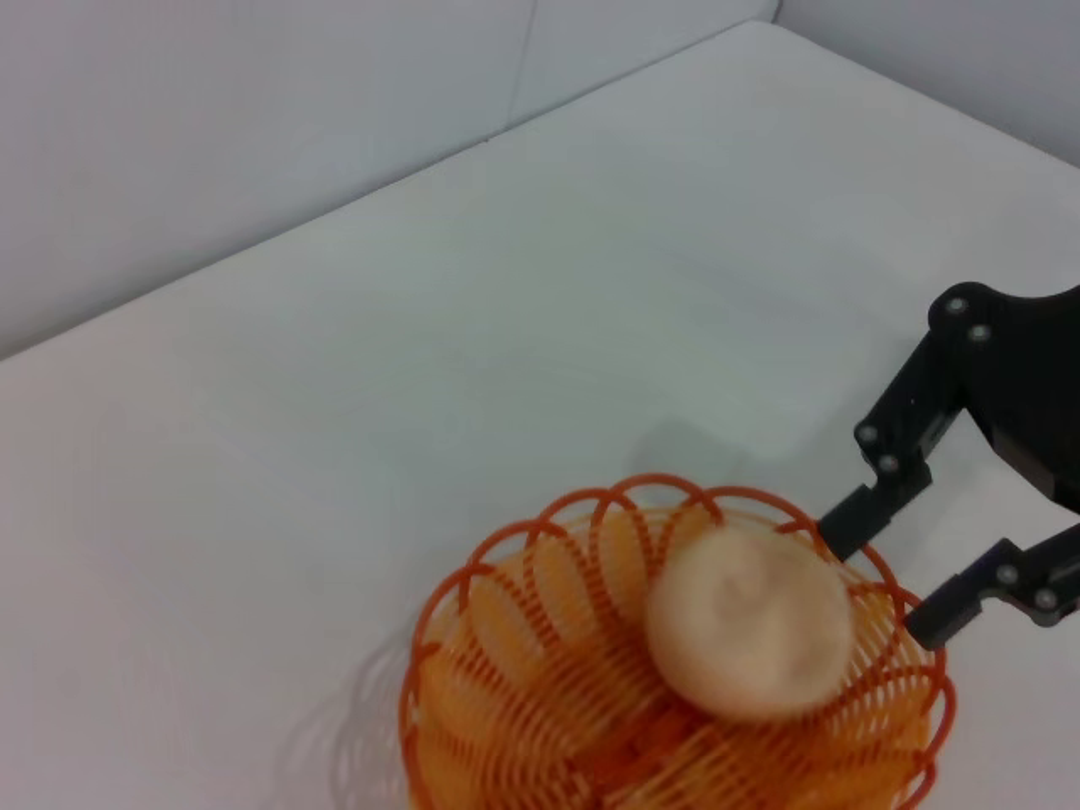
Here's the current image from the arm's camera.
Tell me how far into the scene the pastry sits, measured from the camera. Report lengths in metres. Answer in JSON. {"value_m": 0.307}
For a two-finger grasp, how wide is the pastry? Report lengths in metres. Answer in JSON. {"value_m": 0.062}
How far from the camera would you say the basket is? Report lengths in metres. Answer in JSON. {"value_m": 0.323}
